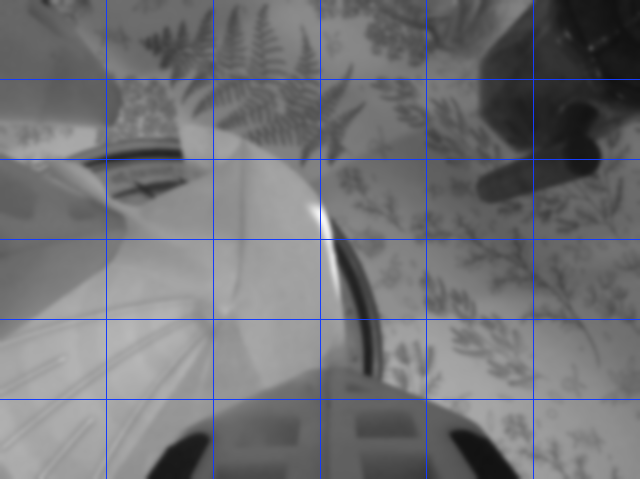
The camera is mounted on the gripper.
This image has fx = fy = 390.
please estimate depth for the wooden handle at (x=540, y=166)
approximately 18.7cm
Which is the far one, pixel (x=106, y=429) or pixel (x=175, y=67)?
pixel (x=175, y=67)
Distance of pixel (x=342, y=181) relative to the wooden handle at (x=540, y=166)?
approximately 12.0cm
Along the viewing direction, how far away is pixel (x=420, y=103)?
approximately 26.5cm
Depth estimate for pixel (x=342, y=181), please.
approximately 26.5cm
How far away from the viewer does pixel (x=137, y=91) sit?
approximately 26.6cm
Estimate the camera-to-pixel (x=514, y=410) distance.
approximately 26.2cm
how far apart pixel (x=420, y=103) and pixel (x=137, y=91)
approximately 19.4cm
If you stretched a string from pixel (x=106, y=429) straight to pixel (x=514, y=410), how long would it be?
approximately 25.5cm
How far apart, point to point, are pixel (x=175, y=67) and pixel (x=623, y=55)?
approximately 25.3cm
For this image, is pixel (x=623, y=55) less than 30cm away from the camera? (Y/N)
Y
